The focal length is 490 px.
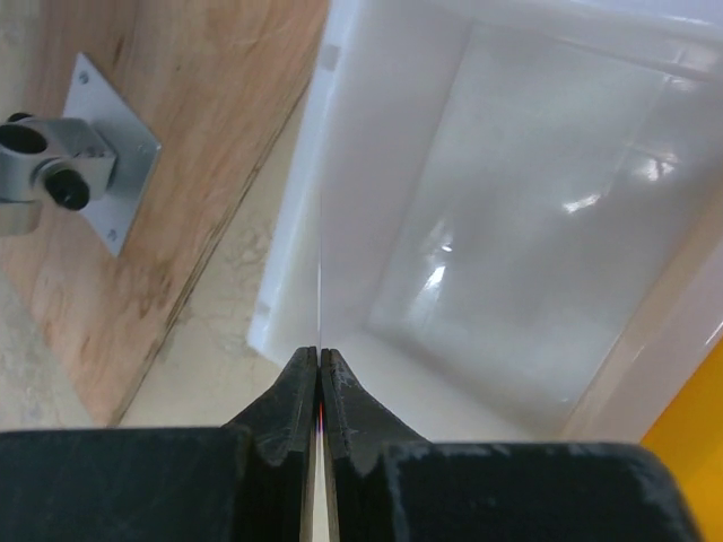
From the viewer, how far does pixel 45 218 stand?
390mm

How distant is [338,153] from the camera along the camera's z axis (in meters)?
0.157

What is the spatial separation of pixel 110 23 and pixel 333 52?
236 mm

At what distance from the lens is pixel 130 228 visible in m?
0.325

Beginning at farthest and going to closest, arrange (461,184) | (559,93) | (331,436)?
(461,184) > (559,93) > (331,436)

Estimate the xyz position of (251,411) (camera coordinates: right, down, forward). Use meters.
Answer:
(-0.021, 0.026, 0.091)

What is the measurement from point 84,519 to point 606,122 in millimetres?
194

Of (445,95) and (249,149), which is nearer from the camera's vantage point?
(445,95)

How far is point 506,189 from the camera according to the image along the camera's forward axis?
200mm

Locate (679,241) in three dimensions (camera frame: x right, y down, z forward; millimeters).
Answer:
(108, -10, 174)

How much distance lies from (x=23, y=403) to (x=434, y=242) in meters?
0.555

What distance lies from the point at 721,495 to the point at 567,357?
67 mm

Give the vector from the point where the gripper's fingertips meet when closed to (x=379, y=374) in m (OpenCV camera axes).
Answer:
(0.020, 0.019, 0.079)

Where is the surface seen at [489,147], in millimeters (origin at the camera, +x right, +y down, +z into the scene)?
(51, -49, 200)

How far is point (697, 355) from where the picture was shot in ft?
0.364

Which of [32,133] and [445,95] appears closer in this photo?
[445,95]

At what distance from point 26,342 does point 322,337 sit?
440mm

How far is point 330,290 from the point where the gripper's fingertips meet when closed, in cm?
5.8

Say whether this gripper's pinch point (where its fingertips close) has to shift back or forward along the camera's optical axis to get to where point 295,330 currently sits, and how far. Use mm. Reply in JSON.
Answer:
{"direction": "forward", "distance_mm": 42}

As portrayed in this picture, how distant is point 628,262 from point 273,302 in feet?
0.422

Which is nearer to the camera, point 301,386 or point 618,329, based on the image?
point 301,386

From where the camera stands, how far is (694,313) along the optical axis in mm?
110

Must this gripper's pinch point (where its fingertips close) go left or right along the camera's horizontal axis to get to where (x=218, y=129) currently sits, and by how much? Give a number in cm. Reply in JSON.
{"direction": "left", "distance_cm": 6.6}

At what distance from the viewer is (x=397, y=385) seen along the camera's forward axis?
0.223 meters

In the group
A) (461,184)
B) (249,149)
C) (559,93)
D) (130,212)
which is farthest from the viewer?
(130,212)

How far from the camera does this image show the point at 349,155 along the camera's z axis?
0.531 ft

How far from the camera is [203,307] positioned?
12.52 inches
